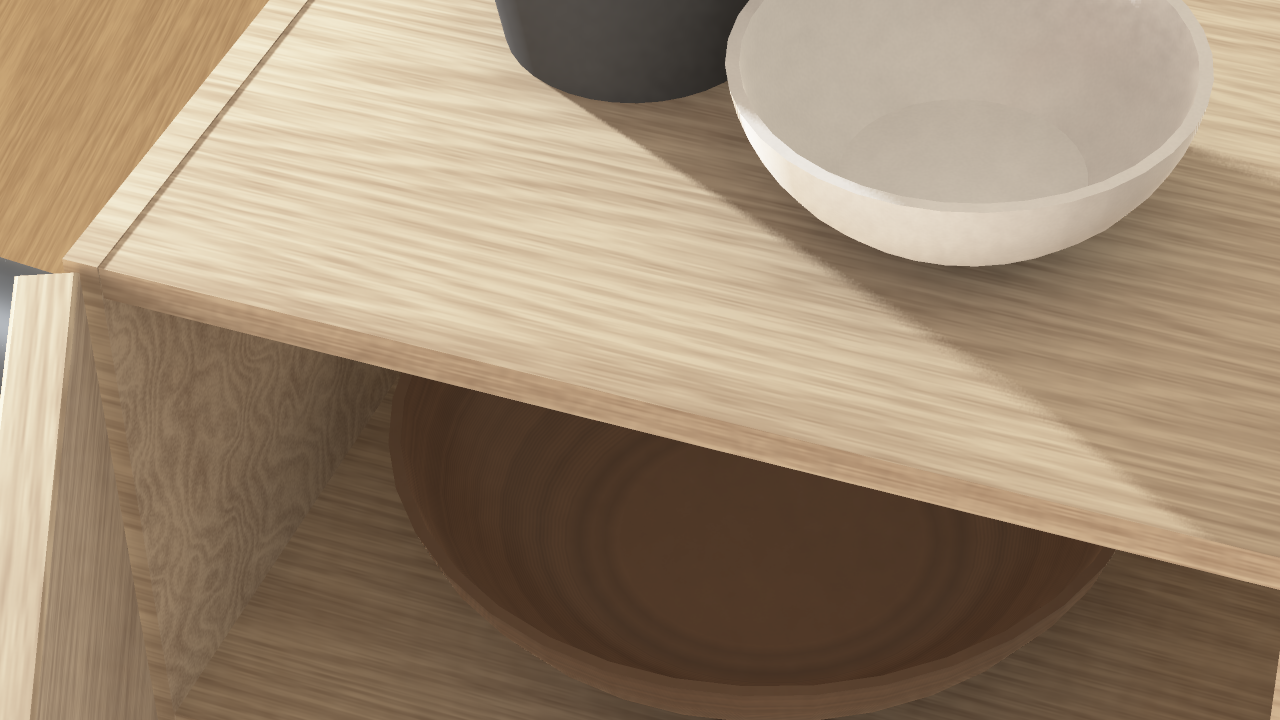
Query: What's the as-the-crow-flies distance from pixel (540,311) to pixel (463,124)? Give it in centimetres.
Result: 6.9 centimetres
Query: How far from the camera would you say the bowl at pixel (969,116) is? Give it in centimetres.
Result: 77.1 centimetres
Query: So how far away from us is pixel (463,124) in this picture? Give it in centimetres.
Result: 78.0 centimetres
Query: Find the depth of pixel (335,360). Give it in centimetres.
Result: 88.6 centimetres
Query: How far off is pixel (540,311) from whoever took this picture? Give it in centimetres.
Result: 73.1 centimetres
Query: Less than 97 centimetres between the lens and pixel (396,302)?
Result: yes
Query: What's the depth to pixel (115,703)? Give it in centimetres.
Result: 76.3 centimetres
